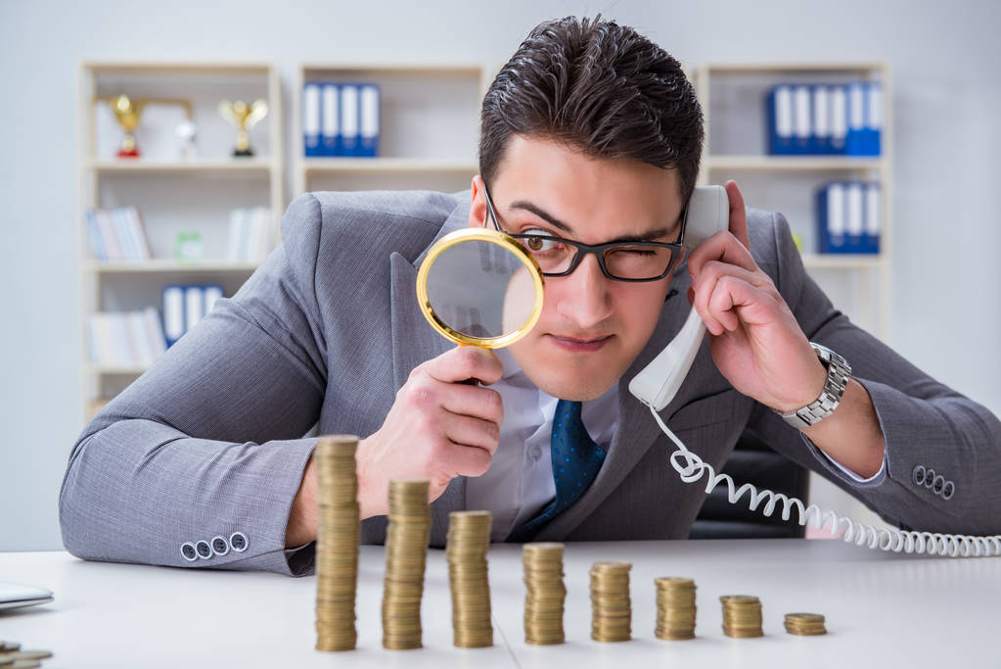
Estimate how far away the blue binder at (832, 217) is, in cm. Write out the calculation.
Edge pixels: (830, 182), (830, 253)
True span ≈ 31.3 cm
Span in pixels = 253 - 182 = 71 px
Focal length ≈ 1720 px
Depth = focal length * true span / span in pixels = 1720 * 31.3 / 71 = 758.3 cm
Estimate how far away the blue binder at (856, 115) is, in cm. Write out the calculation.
Edge pixels: (857, 83), (854, 155)
True span ≈ 32.3 cm
Span in pixels = sqrt((857 - 854)^2 + (155 - 83)^2) = 72 px
Depth = focal length * true span / span in pixels = 1720 * 32.3 / 72 = 771.6 cm
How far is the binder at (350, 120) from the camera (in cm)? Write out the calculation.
Edge pixels: (350, 84), (349, 157)
True span ≈ 31.8 cm
Span in pixels = sqrt((350 - 349)^2 + (157 - 84)^2) = 73 px
Depth = focal length * true span / span in pixels = 1720 * 31.8 / 73 = 749.3 cm
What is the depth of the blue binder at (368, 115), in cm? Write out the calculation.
Edge pixels: (370, 83), (369, 157)
True span ≈ 32.3 cm
Span in pixels = sqrt((370 - 369)^2 + (157 - 83)^2) = 74 px
Depth = focal length * true span / span in pixels = 1720 * 32.3 / 74 = 750.8 cm
